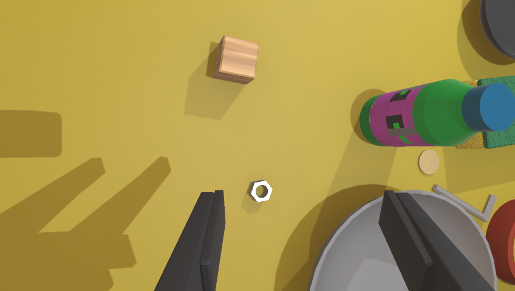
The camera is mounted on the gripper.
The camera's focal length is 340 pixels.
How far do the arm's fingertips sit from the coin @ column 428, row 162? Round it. 0.29 meters
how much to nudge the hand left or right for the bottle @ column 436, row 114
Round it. right 0.11 meters
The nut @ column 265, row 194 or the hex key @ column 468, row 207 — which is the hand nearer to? the nut
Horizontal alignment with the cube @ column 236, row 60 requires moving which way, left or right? left
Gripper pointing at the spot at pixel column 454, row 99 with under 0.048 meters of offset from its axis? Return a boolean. false
